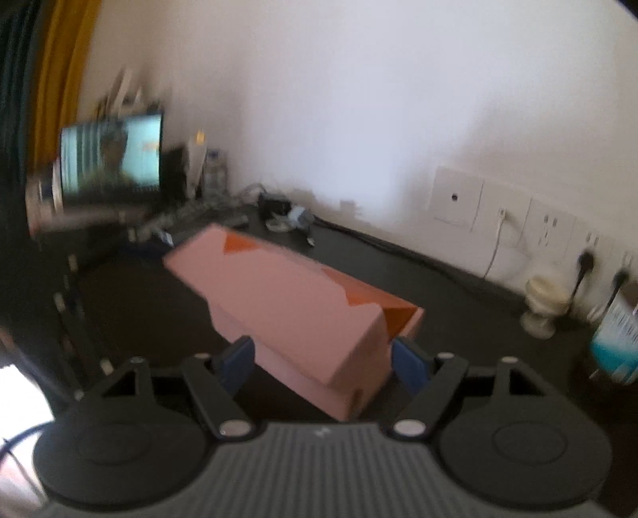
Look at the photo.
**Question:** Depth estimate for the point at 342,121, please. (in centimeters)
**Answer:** Roughly 52.3 cm.

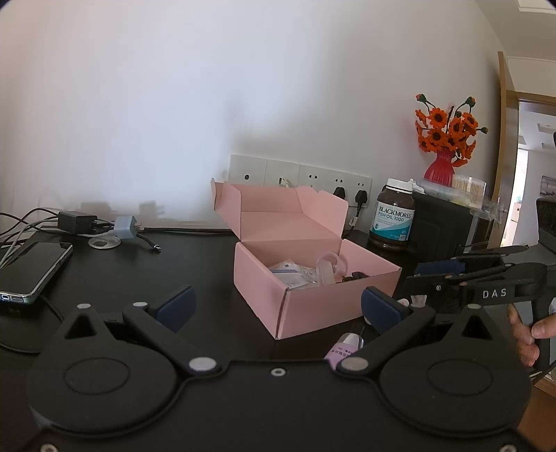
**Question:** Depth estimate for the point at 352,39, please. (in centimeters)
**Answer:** Roughly 57.0 cm.

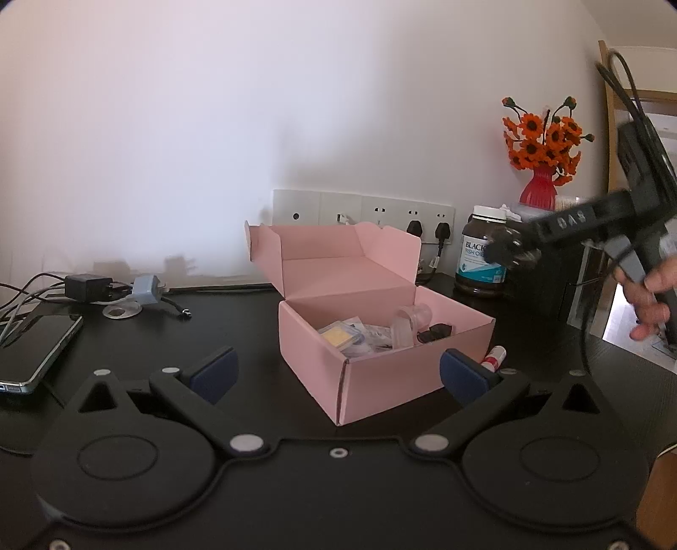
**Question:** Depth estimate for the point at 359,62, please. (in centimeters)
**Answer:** Roughly 50.9 cm.

